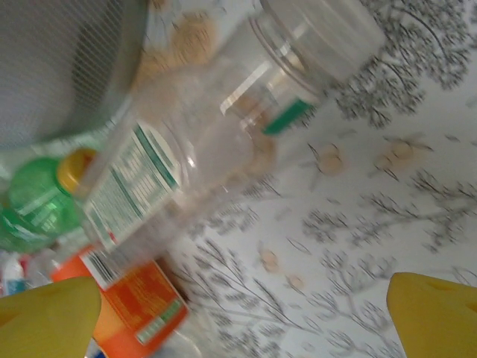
The gripper lines up with the green-and-white label at (141, 177) by moving to the left.
Vertical direction of the small translucent white plastic bottle at (194, 138) from the green bottle at (39, 210) in the frame: up
Horizontally, the green bottle at (39, 210) falls on this side of the gripper in the photo: left
Which way the green bottle at (39, 210) moves to reach the small translucent white plastic bottle at (194, 138), left or right in the image: right.
Distance to the camera of the green bottle at (39, 210), compared with the small translucent white plastic bottle at (194, 138): farther.
Camera depth of the green-and-white label at (141, 177) relative to the green bottle at (39, 210): closer.
